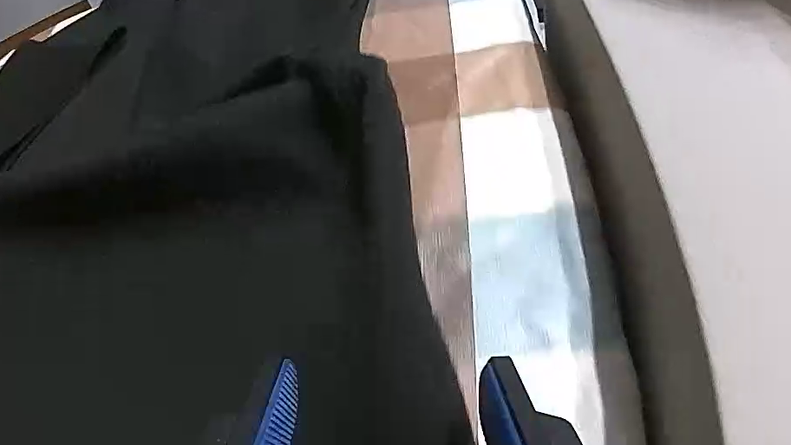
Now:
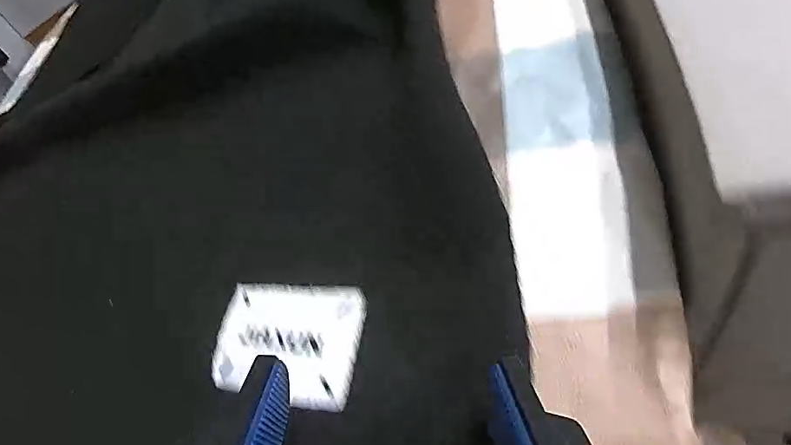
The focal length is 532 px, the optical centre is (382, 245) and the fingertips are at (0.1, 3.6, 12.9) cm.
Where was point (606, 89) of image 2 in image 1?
[588, 283]
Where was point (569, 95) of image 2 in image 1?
[545, 287]
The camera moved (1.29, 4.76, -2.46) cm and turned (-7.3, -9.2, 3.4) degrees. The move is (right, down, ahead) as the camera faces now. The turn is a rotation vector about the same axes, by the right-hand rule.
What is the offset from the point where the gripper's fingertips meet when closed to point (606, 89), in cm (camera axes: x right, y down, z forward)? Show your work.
Same point in image 1: (588, 283)
Lens distortion: too large to triangulate
Depth ≈ 19.2 cm
Right of the camera ≈ 8.9 cm
Down from the camera ≈ -6.2 cm
Offset = (right, down, depth) − fingertips = (8.9, -6.2, 19.2) − (0.1, 3.6, 12.9) = (8.8, -9.8, 6.3) cm
Between the fingers? no
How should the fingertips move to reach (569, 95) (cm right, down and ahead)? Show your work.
Same point in image 1: (545, 287)
Lens distortion: too large to triangulate
Depth ≈ 19.8 cm
Right of the camera ≈ 7.5 cm
Down from the camera ≈ -6.0 cm
Offset = (right, down, depth) − fingertips = (7.5, -6.0, 19.8) − (0.1, 3.6, 12.9) = (7.4, -9.6, 6.9) cm
Between the fingers? no
